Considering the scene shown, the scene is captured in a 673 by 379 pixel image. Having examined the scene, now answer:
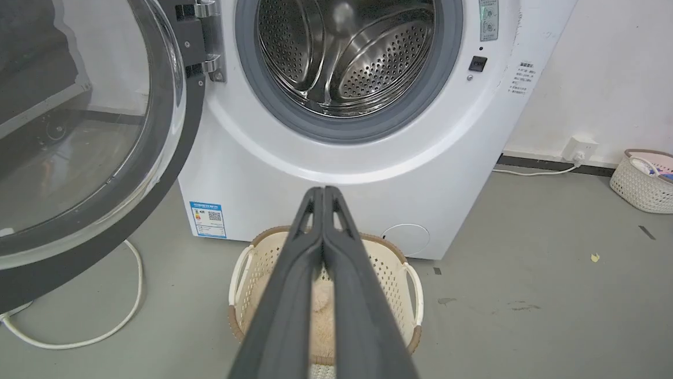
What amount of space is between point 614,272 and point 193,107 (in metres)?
1.111

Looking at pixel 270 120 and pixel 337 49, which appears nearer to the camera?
pixel 270 120

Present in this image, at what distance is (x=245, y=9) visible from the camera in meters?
0.393

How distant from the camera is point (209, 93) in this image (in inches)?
18.27

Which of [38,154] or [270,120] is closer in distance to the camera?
[38,154]

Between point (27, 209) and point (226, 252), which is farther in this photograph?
point (226, 252)

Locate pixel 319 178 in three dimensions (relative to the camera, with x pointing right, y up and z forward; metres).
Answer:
(-0.034, 0.022, 0.556)

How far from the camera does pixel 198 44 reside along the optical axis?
1.243ft

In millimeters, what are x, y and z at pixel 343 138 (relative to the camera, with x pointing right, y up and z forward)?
(12, 94, 520)

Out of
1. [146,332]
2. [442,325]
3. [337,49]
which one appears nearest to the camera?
[146,332]

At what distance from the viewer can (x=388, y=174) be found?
549 mm

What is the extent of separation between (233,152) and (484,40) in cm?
45.3

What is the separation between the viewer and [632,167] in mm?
1024

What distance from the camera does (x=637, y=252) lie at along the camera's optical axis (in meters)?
0.846

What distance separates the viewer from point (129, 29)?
0.274 metres

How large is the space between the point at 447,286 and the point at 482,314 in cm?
9.1

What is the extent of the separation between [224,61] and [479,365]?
2.367 feet

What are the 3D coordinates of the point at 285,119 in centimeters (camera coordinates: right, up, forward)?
(-9.3, 12.5, 50.2)

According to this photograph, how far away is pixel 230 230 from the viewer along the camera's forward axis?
652 mm

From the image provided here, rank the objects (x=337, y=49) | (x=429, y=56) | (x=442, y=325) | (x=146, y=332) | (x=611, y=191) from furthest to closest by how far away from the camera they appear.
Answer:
(x=611, y=191), (x=337, y=49), (x=442, y=325), (x=146, y=332), (x=429, y=56)

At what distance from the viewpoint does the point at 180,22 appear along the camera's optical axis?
0.343 meters

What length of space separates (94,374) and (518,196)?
1225mm

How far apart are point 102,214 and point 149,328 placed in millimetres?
367
